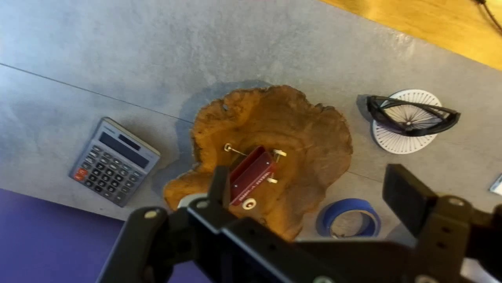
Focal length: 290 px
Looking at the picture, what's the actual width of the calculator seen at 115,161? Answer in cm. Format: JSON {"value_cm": 10.1}
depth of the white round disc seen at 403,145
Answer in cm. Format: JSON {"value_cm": 46.2}
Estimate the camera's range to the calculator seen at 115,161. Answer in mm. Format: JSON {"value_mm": 459}
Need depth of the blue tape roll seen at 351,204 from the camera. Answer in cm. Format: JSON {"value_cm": 50.1}
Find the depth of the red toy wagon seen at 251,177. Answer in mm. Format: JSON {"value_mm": 433}
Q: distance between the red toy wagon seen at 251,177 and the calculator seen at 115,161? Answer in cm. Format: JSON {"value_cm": 21.8}
